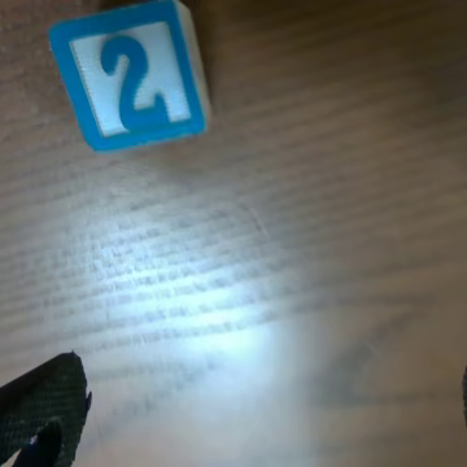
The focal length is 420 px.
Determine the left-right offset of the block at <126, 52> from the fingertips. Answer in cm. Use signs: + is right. -3.2
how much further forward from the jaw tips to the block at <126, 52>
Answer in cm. 3.0
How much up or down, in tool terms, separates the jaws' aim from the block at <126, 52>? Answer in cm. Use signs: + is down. -6.9
